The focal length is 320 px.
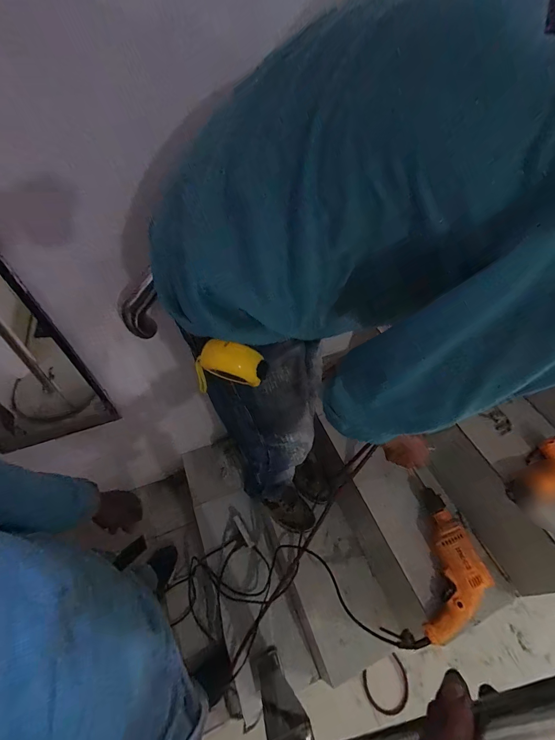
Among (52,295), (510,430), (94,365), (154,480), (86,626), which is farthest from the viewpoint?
(154,480)

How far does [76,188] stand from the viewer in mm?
440

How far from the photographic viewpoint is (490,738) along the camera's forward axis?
19.9 cm

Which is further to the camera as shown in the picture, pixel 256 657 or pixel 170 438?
pixel 170 438

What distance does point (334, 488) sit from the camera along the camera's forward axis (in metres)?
0.945

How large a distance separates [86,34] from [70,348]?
0.790 meters

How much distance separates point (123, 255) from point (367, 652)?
3.586 feet

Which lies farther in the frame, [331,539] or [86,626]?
[331,539]

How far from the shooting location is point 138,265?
61.7 cm

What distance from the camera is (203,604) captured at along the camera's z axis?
3.811 ft

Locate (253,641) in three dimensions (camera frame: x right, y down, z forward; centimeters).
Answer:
(-7.0, 80.1, 95.1)

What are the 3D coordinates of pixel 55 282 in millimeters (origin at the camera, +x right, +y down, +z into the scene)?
(-452, -179, 656)

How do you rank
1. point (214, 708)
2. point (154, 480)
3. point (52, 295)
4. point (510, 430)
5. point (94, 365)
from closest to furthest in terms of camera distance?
point (52, 295) → point (510, 430) → point (94, 365) → point (214, 708) → point (154, 480)

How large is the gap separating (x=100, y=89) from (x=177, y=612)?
144.1 cm

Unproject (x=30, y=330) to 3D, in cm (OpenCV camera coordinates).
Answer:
(-142.7, -22.9, 186.3)

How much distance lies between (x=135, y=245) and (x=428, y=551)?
94.8 cm

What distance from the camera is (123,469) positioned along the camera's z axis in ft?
4.278

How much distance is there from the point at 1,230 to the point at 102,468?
95.4 cm

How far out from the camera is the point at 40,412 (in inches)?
60.51

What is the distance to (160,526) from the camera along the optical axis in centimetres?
133.5

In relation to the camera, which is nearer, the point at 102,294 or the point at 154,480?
the point at 102,294

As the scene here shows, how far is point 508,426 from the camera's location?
79.0cm

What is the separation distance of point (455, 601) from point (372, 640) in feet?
0.851
